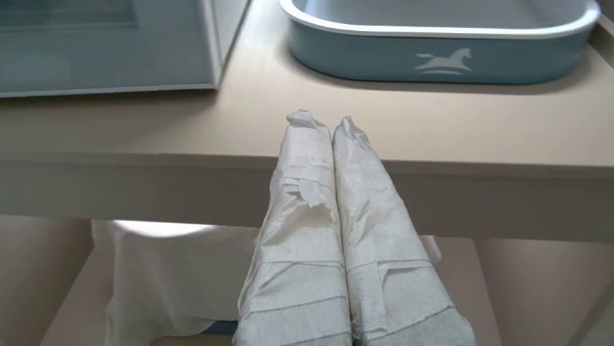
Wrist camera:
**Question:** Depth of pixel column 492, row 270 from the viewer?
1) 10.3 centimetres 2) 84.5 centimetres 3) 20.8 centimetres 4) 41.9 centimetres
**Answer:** 2

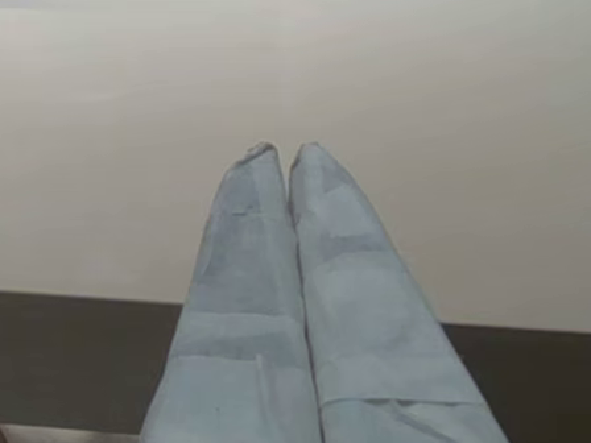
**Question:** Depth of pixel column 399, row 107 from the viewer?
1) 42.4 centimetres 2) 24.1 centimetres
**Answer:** 1

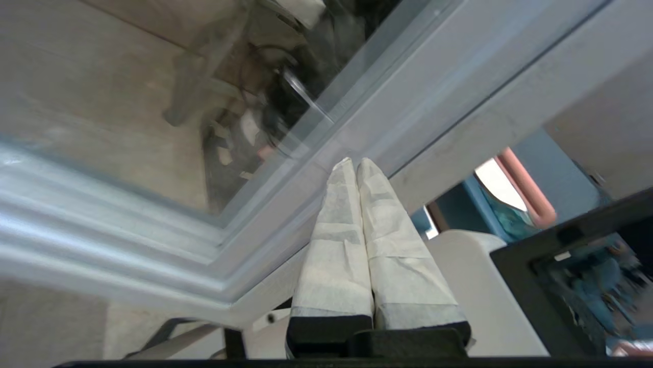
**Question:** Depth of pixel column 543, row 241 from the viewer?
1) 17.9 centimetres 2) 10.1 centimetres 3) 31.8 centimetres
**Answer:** 1

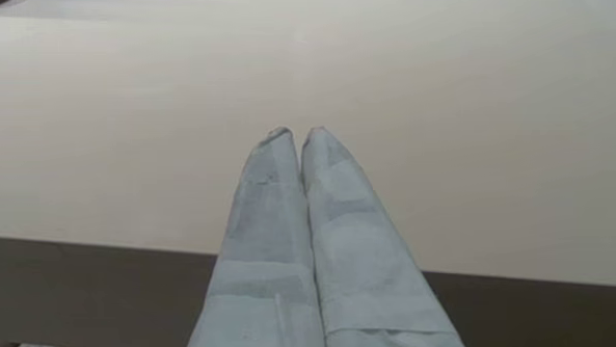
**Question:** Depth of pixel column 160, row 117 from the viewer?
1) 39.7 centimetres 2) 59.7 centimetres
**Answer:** 1

